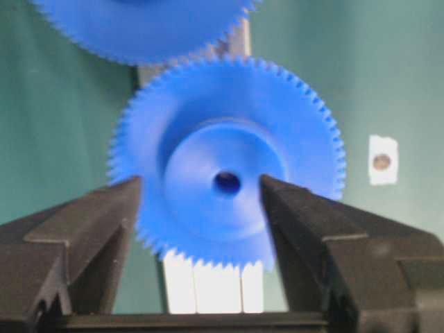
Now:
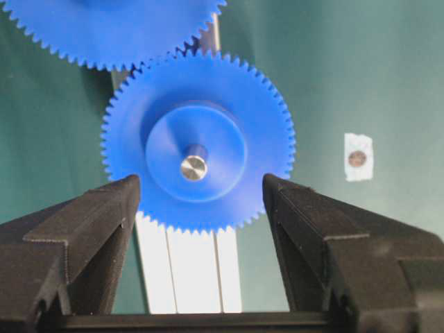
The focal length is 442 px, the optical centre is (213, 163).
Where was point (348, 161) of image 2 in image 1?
[372, 165]
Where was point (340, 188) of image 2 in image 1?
[364, 193]
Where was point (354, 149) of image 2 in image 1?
[379, 152]
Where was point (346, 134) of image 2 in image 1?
[371, 137]
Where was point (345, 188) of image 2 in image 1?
[368, 193]
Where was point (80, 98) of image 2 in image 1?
[105, 94]
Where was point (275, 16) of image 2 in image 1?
[306, 17]
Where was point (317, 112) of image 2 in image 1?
[343, 115]
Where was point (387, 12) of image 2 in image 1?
[418, 16]
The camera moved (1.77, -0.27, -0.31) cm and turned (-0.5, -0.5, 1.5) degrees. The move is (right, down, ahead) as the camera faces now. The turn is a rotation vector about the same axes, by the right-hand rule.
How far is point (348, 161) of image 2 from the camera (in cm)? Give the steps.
In image 1: (372, 165)
Lens distortion: small
With the camera's turn undone = (372, 165) rotated by (0.5, 0.5, -1.5) degrees = (376, 157)
Parallax in x = 376 - 348 = 28 px
Pixels from centre = 376 - 213 = 163 px
Depth = (focal length * move right - pixels from centre * move ahead) / parallax = (442 * 1.77 - 163 * (-0.31)) / 28 = (782.34 - (-50.53)) / 28 = 832.87 / 28 = 29.7 cm
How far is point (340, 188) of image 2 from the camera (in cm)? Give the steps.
In image 1: (364, 193)
Lens distortion: small
With the camera's turn undone = (364, 193) rotated by (0.5, 0.5, -1.5) degrees = (369, 185)
Parallax in x = 369 - 340 = 29 px
Pixels from centre = 369 - 213 = 156 px
Depth = (focal length * move right - pixels from centre * move ahead) / parallax = (442 * 1.77 - 156 * (-0.31)) / 29 = (782.34 - (-48.36)) / 29 = 830.7 / 29 = 28.6 cm
